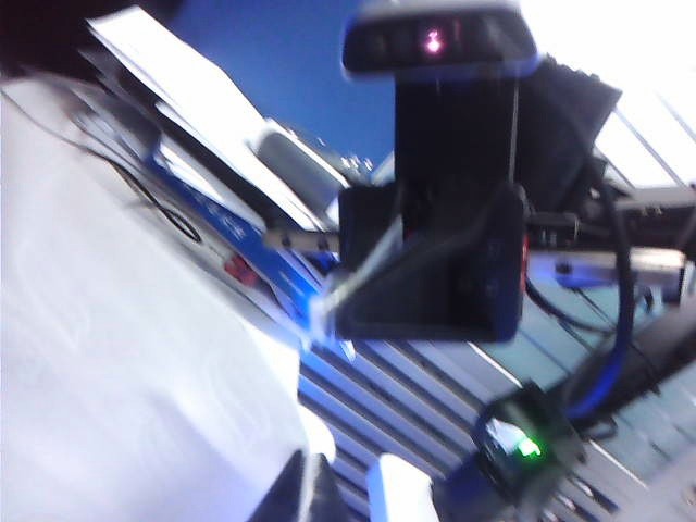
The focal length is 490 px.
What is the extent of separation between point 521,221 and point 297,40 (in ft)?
1.87

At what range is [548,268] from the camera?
184mm

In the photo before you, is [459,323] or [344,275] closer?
[344,275]

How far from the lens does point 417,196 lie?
0.20 m

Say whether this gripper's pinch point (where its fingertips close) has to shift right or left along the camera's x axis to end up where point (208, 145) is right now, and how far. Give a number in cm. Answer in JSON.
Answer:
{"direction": "left", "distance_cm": 12.5}

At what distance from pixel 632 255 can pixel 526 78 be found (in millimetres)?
108

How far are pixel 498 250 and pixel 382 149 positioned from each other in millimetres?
554

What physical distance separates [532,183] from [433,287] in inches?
4.37

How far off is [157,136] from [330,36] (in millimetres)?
288

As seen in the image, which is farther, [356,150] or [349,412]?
[349,412]

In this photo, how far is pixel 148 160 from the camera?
18.48 inches

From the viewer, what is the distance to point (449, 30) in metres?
0.17

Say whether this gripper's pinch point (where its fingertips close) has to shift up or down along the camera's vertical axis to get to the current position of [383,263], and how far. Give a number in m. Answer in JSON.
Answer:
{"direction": "up", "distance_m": 0.038}

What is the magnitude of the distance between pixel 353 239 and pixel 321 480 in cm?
9.8

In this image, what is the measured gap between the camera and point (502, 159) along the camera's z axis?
0.19 m

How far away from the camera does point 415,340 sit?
161 millimetres

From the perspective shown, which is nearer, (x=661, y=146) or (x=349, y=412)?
(x=661, y=146)

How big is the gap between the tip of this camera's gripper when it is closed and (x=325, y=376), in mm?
820

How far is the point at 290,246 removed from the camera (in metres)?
0.23

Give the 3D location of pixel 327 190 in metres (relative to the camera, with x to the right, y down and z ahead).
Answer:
(-0.029, -0.072, 0.494)

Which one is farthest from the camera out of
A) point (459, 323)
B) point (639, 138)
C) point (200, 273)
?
point (639, 138)

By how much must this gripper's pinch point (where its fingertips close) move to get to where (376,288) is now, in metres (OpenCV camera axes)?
(0.015, -0.030, 0.050)

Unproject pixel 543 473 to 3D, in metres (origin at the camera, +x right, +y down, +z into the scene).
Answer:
(0.152, 0.173, 0.407)

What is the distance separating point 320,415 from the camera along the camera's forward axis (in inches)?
36.53

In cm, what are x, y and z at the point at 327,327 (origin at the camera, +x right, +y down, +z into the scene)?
(-0.8, 1.8, 13.4)

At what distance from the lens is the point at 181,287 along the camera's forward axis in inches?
17.04

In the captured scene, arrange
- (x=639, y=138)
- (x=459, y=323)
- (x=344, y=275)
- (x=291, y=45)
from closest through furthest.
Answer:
1. (x=344, y=275)
2. (x=459, y=323)
3. (x=291, y=45)
4. (x=639, y=138)
